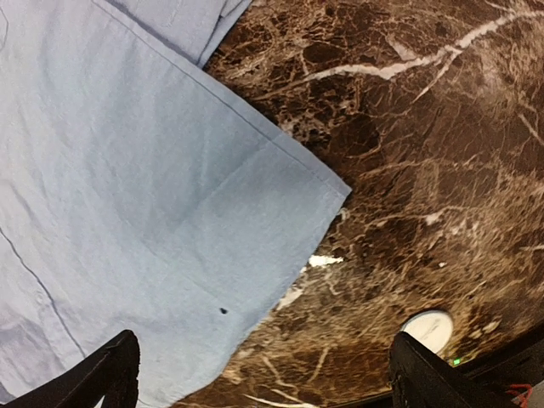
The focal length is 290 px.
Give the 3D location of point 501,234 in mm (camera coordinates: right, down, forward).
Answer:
(151, 19, 142)

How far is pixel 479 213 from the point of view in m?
0.14

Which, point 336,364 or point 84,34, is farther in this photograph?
point 336,364

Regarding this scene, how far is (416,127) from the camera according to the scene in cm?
13.7

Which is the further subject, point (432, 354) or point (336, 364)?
point (336, 364)

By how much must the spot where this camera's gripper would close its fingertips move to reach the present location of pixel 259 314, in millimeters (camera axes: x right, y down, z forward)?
(-3, 15, 75)

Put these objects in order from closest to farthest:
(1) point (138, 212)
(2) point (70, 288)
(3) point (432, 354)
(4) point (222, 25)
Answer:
(3) point (432, 354)
(4) point (222, 25)
(1) point (138, 212)
(2) point (70, 288)

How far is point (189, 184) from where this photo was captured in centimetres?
15.4

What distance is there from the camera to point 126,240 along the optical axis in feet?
0.55

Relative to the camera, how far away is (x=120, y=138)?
0.15 m

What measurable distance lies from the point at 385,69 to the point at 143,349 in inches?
9.14

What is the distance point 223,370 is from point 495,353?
0.22 m

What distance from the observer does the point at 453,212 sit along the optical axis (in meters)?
0.14

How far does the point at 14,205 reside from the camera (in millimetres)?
176

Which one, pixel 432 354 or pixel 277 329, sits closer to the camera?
pixel 432 354

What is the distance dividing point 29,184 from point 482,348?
36.6 centimetres

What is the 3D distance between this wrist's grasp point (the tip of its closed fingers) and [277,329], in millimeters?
84

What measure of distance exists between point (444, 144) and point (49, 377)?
1.201ft

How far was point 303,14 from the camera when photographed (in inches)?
5.13

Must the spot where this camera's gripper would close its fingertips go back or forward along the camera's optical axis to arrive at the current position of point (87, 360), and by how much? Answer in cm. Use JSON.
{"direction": "back", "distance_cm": 2.6}

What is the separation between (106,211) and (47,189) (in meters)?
0.06

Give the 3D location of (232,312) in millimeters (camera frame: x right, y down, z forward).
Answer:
(-19, 66, 170)

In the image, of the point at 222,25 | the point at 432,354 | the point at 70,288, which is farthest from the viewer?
the point at 70,288

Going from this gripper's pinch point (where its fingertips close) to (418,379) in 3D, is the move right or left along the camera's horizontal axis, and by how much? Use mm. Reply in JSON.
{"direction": "right", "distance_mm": 48}

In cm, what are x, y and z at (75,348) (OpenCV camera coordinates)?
(-15.7, 11.9, 18.6)

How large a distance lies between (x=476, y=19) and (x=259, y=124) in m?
0.15

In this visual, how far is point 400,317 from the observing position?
6.37 inches
